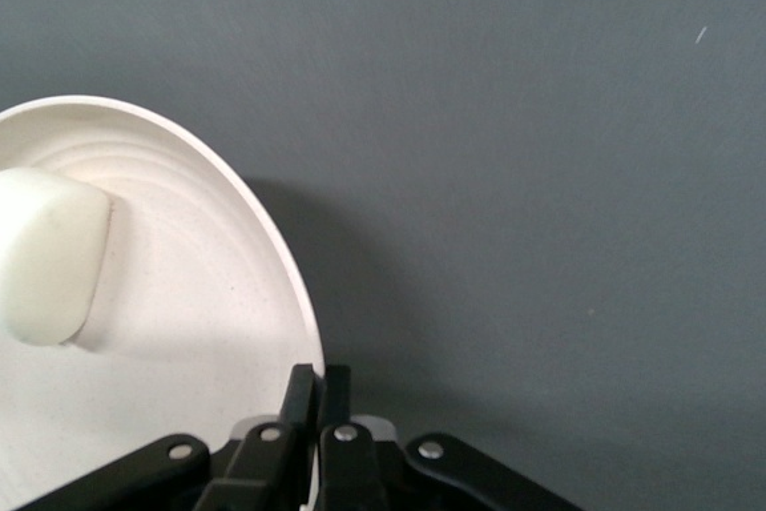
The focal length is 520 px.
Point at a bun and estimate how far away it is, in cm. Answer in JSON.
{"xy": [23, 252], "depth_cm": 15.7}
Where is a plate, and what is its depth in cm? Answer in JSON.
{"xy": [196, 341], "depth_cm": 18.3}
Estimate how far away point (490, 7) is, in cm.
20.8
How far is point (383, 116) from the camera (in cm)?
22.0
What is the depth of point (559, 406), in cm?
20.4
